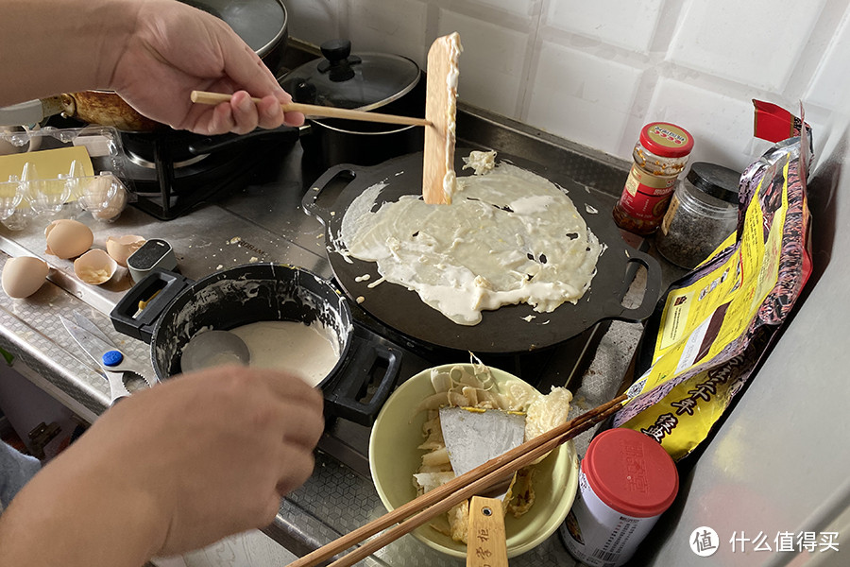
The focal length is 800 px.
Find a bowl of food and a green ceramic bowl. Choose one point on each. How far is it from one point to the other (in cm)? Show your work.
Bowl of food: pixel (422, 457), depth ≈ 74.2 cm
Green ceramic bowl: pixel (409, 458), depth ≈ 74.1 cm
Gap across the image ≈ 1.2 cm
Depth gap = 74.2 - 74.1 = 0.1 cm
Total distance = sqrt(gap across the image^2 + depth gap^2) = sqrt(1.2^2 + 0.1^2) = 1.2 cm
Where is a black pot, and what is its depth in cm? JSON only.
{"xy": [255, 306], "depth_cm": 83.1}
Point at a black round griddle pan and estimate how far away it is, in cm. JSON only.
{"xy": [503, 318], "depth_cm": 82.6}
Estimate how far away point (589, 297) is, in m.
0.85
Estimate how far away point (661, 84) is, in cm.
93.8
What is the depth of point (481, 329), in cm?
81.2
